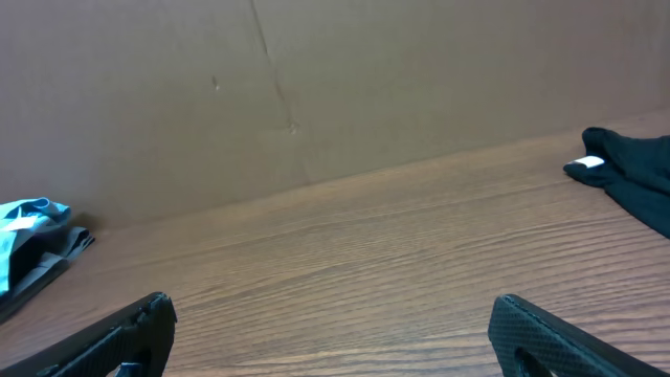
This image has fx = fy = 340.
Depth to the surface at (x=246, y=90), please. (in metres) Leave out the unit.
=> 0.574
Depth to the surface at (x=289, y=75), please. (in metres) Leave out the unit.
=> 0.561
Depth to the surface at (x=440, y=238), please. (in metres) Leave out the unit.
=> 0.407
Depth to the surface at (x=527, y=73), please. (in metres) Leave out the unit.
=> 0.546
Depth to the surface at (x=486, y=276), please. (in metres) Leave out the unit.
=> 0.335
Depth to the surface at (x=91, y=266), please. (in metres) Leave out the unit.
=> 0.582
